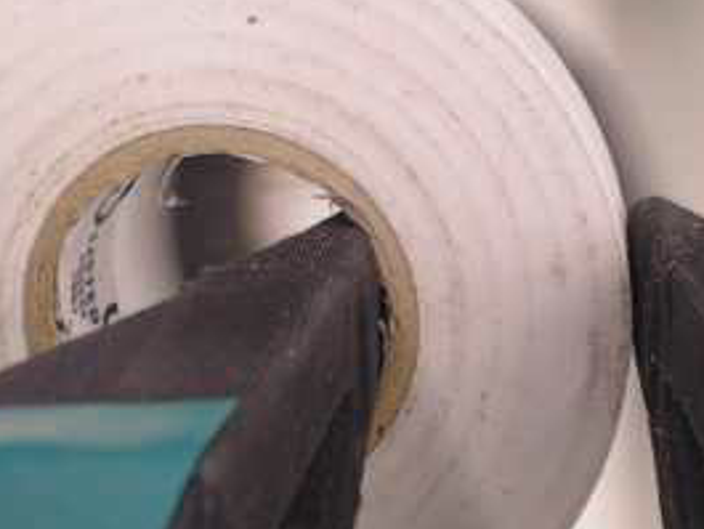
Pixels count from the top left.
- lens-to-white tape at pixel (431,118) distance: 140 mm
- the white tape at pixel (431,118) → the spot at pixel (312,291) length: 20 mm
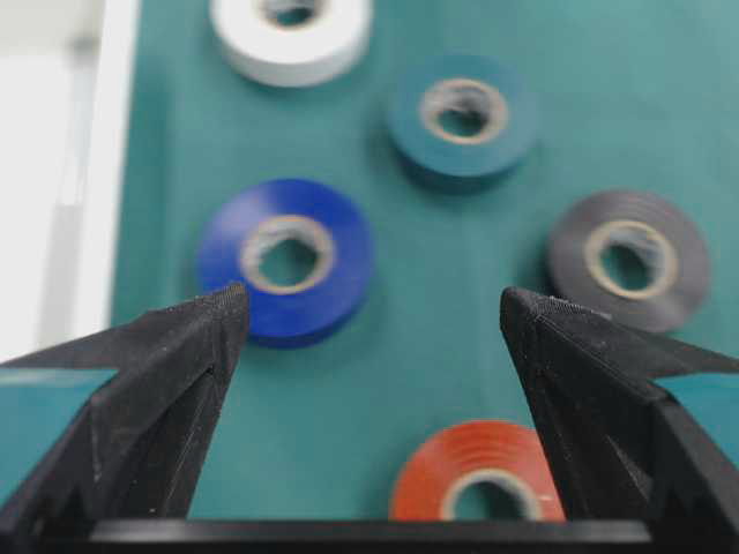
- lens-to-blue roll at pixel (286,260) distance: 340 mm
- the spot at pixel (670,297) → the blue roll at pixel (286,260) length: 167 mm
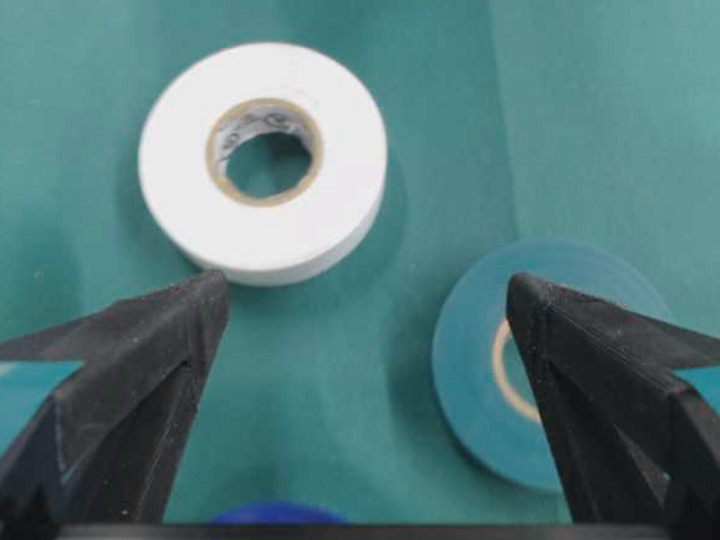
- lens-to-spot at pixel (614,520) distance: 125 mm
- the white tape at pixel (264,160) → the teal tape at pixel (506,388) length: 108 mm
